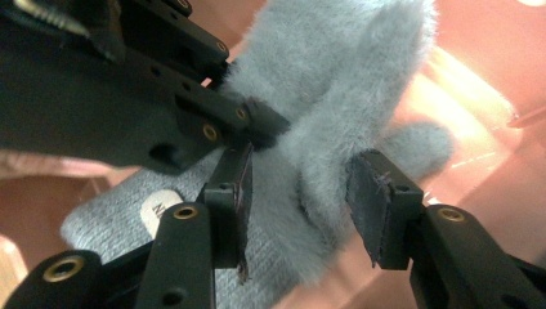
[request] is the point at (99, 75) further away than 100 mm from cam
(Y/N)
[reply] N
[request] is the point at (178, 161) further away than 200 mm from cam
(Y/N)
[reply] N
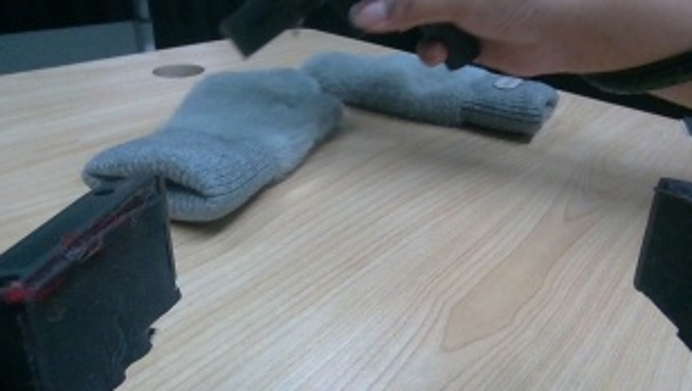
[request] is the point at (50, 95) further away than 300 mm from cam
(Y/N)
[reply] Y
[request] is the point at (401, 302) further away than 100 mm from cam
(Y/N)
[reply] Y
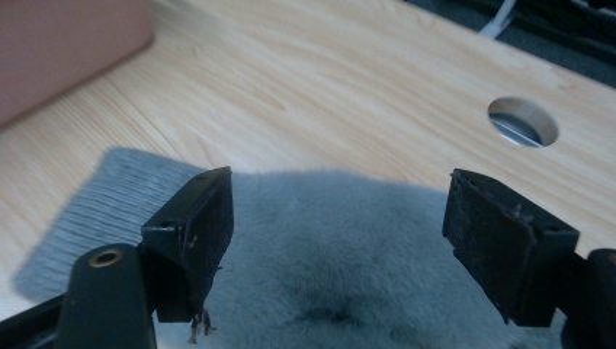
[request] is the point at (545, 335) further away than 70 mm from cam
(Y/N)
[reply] Y
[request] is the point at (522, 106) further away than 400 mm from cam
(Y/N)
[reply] N
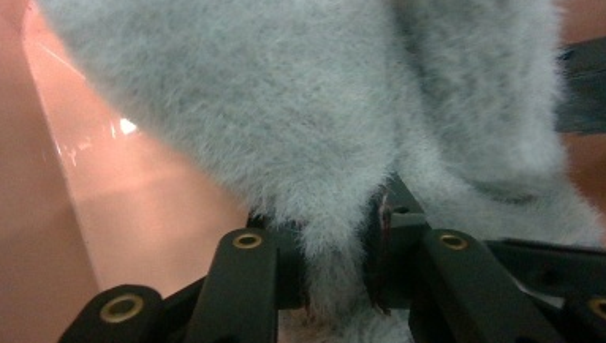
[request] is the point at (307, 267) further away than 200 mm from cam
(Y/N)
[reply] N
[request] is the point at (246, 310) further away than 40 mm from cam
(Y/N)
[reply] Y
